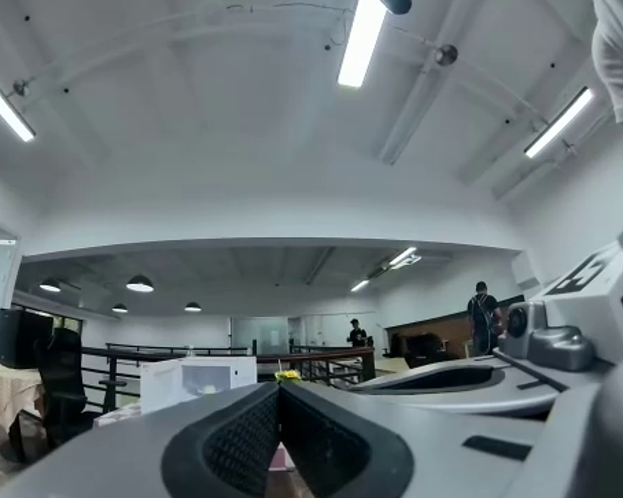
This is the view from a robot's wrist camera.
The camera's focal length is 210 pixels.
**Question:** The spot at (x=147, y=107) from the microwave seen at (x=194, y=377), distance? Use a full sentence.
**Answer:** The straight-line distance between the spot at (x=147, y=107) and the microwave seen at (x=194, y=377) is 10.3 ft.

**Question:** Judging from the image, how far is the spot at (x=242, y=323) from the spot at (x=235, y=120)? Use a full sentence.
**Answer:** The distance from the spot at (x=242, y=323) to the spot at (x=235, y=120) is 17.6 ft.

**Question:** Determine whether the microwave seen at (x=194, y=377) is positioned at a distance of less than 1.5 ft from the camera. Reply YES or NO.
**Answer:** NO

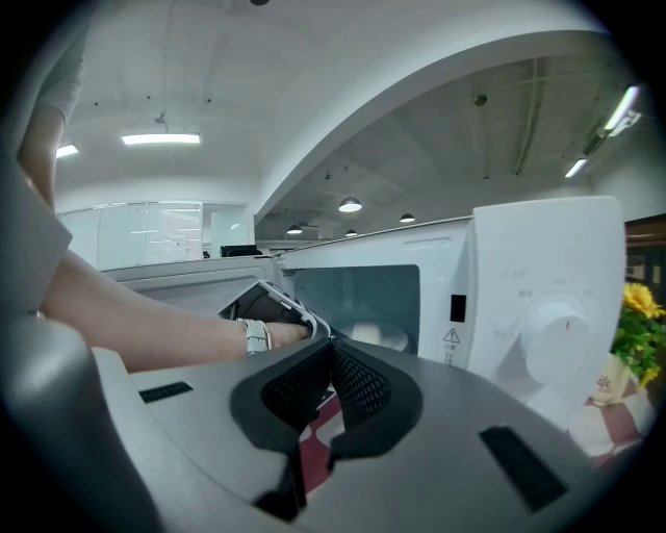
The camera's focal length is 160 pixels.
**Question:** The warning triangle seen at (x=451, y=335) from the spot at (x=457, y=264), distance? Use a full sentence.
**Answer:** The straight-line distance between the warning triangle seen at (x=451, y=335) and the spot at (x=457, y=264) is 0.2 ft.

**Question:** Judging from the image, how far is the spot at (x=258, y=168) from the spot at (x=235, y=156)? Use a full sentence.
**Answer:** The distance from the spot at (x=258, y=168) to the spot at (x=235, y=156) is 1.9 ft.

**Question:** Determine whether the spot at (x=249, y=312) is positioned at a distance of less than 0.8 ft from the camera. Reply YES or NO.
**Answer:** YES

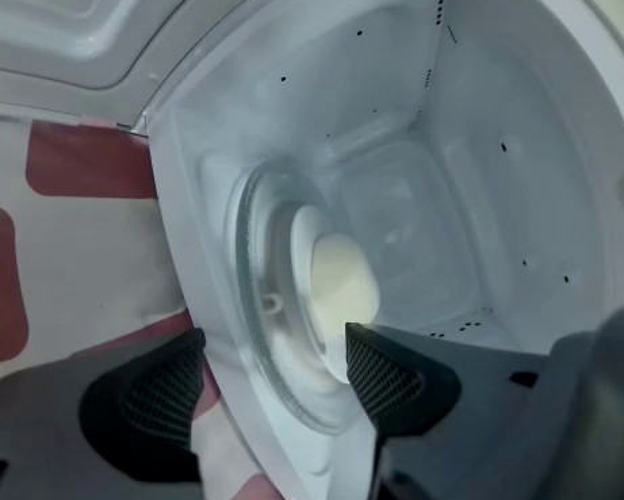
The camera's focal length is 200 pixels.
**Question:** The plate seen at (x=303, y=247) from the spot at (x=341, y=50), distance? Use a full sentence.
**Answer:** The straight-line distance between the plate seen at (x=303, y=247) and the spot at (x=341, y=50) is 0.5 ft.

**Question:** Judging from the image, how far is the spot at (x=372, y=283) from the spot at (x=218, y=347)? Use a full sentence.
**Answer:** The distance from the spot at (x=372, y=283) to the spot at (x=218, y=347) is 0.4 ft.

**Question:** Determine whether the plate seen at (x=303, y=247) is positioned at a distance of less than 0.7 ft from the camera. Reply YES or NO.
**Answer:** YES

